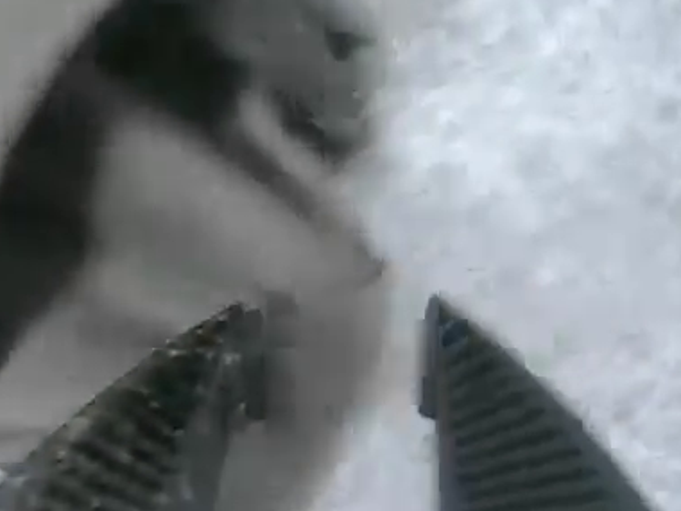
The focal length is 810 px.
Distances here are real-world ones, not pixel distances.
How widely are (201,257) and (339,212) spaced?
2.8 centimetres

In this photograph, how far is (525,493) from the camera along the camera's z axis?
0.092 metres

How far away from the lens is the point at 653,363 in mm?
182

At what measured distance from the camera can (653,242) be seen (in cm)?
17.4

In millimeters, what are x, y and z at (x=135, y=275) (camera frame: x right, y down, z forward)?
(-38, 4, 148)

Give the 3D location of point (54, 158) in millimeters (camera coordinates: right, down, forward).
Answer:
(-50, -17, 139)

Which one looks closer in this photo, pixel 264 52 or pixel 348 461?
pixel 264 52

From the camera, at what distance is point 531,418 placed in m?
0.105

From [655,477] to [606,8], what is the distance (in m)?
0.106

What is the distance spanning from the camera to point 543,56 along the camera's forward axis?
158 mm

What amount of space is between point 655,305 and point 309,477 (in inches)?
3.25

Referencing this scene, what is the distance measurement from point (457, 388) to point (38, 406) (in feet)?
0.267

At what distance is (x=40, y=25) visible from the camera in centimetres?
12.9

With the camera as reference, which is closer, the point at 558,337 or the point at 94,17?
the point at 94,17

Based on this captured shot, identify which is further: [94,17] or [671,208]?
[671,208]

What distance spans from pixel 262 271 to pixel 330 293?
1.5 cm

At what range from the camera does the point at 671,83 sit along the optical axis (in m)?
0.165

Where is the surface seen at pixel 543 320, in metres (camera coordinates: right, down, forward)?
(0.043, 0.014, 0.174)

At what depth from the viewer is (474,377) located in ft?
0.374

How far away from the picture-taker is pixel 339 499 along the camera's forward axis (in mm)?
176

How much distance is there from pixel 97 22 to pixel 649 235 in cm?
11.8
